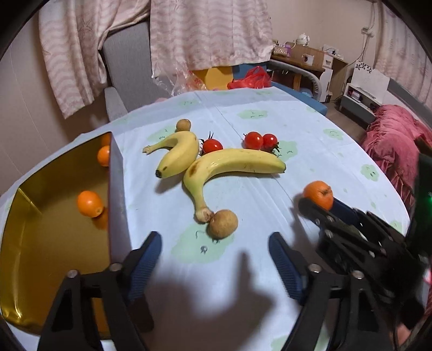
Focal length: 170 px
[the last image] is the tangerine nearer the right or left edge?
right
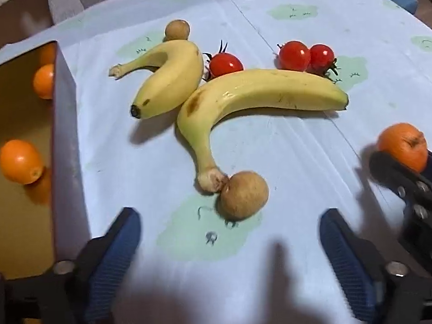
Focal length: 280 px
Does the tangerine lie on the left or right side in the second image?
right
